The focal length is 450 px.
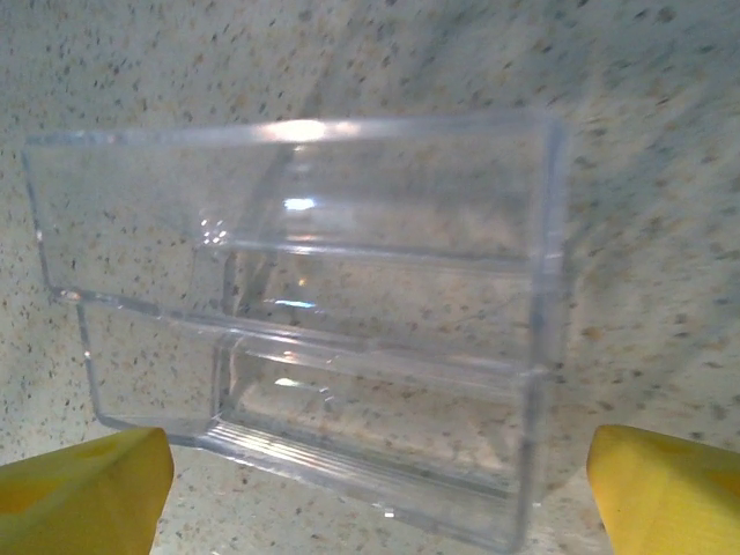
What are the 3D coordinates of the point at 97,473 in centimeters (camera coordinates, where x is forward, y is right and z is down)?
(7.2, -4.4, 3.1)

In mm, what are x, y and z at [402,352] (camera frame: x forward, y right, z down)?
(128, 9, 20)

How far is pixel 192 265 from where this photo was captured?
6.20 inches

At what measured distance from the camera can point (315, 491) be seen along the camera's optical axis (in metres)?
0.14

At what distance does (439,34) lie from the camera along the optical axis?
120 millimetres

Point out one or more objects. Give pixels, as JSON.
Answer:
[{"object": "clear plastic box", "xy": [312, 312]}]

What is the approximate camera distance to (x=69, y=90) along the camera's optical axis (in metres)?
0.18

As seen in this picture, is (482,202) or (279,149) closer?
(482,202)

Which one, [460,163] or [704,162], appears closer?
[704,162]

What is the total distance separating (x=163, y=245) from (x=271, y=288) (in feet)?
0.16

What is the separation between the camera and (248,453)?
0.498 ft

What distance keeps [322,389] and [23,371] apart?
0.15m

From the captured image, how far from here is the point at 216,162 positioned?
0.15 m

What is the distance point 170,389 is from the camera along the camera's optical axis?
16.5 cm

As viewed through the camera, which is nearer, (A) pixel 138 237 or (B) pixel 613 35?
(B) pixel 613 35

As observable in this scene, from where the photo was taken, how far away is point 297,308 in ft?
0.46

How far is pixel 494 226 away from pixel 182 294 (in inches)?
4.31
